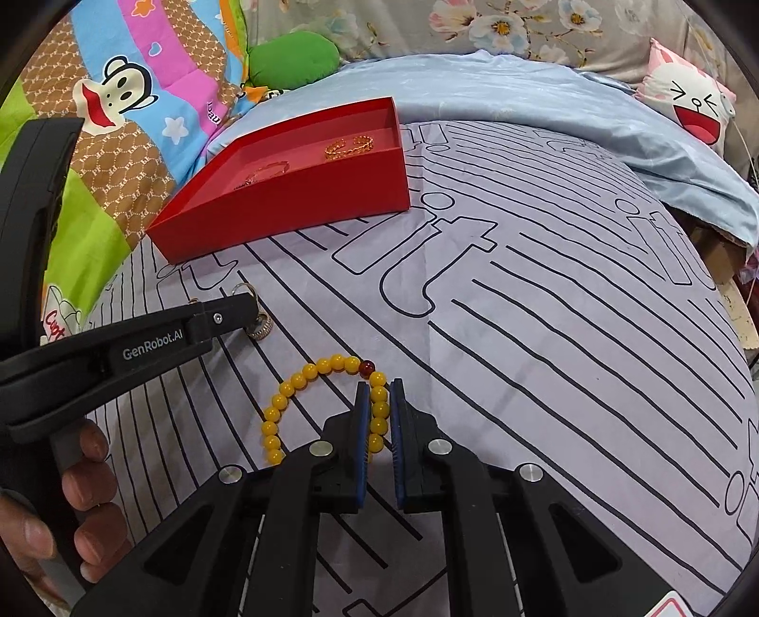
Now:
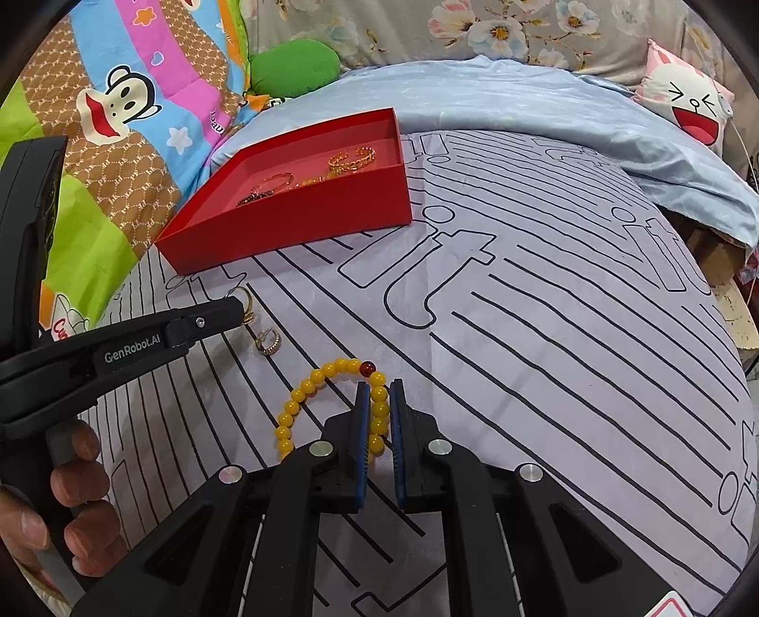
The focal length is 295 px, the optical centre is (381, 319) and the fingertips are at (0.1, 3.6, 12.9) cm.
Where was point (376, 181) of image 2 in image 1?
[374, 165]
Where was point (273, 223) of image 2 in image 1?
[267, 210]
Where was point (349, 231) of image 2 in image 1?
[344, 217]
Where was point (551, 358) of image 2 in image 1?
[556, 348]
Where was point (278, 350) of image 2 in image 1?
[266, 338]
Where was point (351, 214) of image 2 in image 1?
[347, 200]
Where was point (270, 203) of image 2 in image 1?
[265, 190]
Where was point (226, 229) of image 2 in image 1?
[219, 217]
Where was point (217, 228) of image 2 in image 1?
[210, 216]
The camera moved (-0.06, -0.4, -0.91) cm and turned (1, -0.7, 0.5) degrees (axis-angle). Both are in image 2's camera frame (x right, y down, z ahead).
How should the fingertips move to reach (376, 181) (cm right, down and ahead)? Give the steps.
Same point in image 1: (374, 165)
Lens distortion: too large to triangulate
Estimated depth ≈ 18.6 cm
Right of the camera ≈ -0.3 cm
Down from the camera ≈ -9.5 cm
From the fingertips = (right, down, depth) − fingertips = (-0.3, -9.5, 18.6) − (0.1, 3.6, 12.9) = (-0.4, -13.1, 5.7) cm
Between the fingers? no
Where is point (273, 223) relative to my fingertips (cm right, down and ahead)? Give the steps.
Same point in image 1: (267, 210)
Lens distortion: too large to triangulate
Estimated depth ≈ 21.1 cm
Right of the camera ≈ -8.5 cm
Down from the camera ≈ -7.5 cm
From the fingertips = (right, down, depth) − fingertips = (-8.5, -7.5, 21.1) − (0.1, 3.6, 12.9) = (-8.6, -11.1, 8.2) cm
Between the fingers? no
